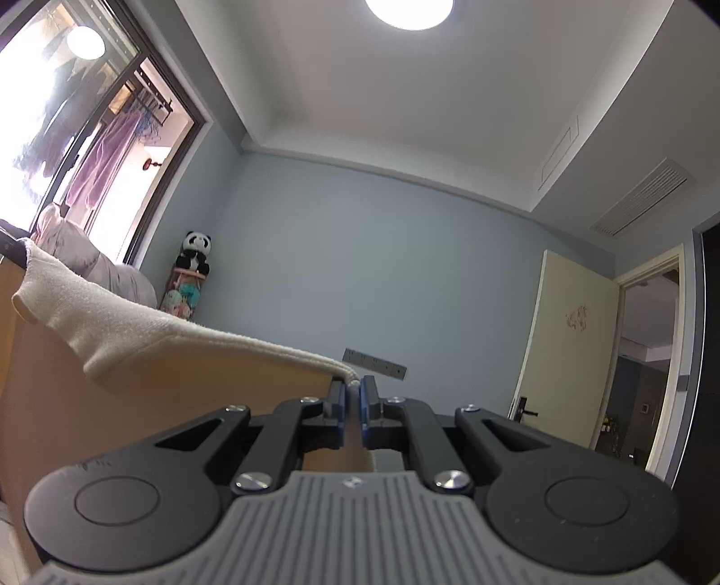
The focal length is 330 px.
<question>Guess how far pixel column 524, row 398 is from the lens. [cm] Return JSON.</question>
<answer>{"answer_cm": 190}</answer>
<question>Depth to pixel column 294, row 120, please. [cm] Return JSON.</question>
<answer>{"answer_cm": 248}</answer>
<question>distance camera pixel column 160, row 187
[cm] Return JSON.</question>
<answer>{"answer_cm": 199}</answer>
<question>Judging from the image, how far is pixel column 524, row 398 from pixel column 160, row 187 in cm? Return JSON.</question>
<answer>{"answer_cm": 284}</answer>
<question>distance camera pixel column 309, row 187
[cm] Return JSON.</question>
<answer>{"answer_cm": 247}</answer>
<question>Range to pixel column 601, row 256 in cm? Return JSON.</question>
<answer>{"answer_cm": 217}</answer>
